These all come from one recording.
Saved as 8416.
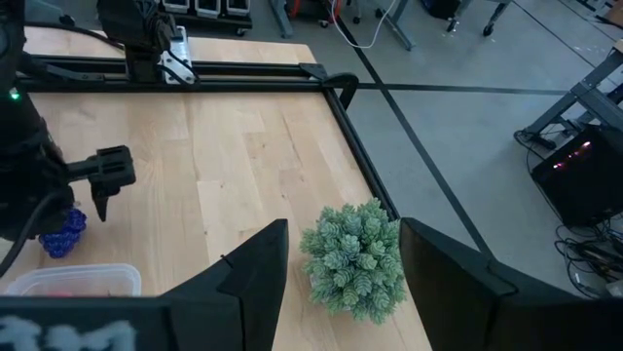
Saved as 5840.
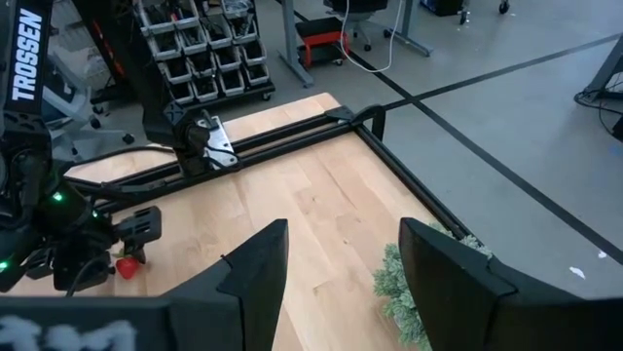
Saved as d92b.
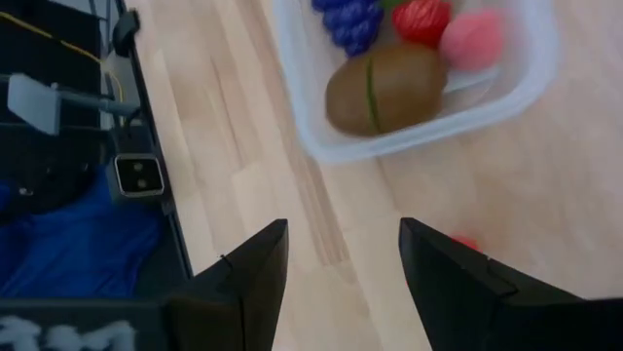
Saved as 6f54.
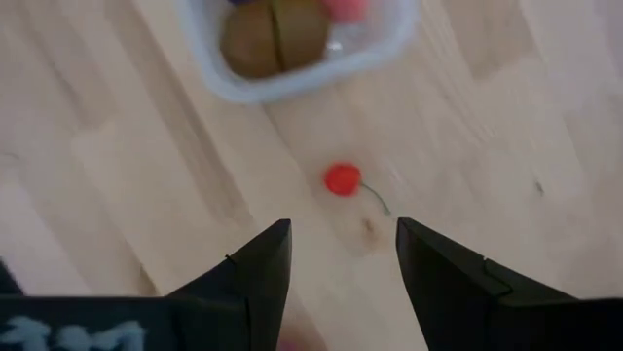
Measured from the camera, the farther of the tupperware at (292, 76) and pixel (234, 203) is pixel (234, 203).
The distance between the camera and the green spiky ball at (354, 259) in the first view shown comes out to 0.37 meters.
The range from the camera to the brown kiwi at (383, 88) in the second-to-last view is 0.16 meters.
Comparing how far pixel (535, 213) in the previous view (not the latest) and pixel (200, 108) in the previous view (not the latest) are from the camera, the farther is pixel (200, 108) in the previous view (not the latest).
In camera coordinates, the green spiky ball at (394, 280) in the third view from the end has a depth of 0.38 meters.
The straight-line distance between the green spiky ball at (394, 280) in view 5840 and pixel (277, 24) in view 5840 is 3.59 meters.
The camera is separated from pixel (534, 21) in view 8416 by 4.25 meters.
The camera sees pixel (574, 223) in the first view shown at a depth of 1.96 meters.
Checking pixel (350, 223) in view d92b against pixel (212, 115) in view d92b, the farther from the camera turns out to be pixel (212, 115) in view d92b.
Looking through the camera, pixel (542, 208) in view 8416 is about 2.03 meters away.
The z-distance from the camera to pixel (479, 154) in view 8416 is 2.19 meters.
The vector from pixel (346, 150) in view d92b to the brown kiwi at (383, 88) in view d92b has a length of 0.04 meters.
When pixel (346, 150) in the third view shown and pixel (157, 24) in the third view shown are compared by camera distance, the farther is pixel (157, 24) in the third view shown.
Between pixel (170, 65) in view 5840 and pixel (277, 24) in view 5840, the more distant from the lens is pixel (277, 24) in view 5840.
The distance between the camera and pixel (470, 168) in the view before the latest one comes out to 0.18 meters.
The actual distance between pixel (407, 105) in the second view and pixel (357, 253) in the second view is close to 1.97 meters.
